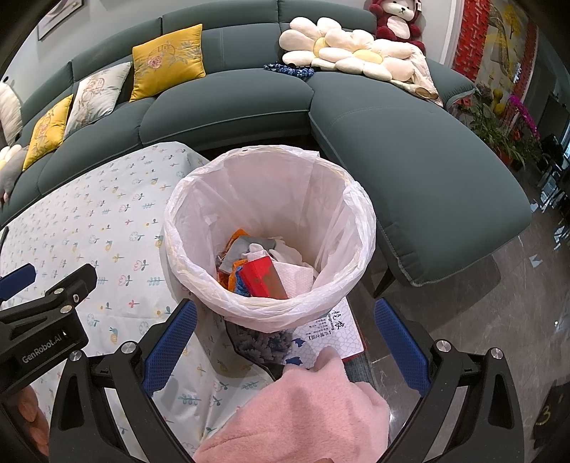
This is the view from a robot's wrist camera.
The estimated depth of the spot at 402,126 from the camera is 0.526 metres.
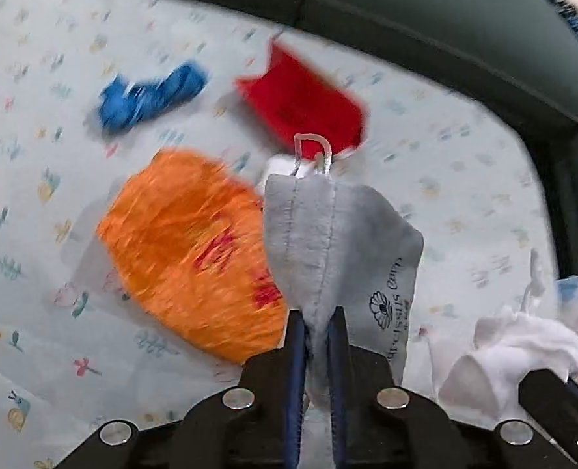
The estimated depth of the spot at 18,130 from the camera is 0.225 metres.
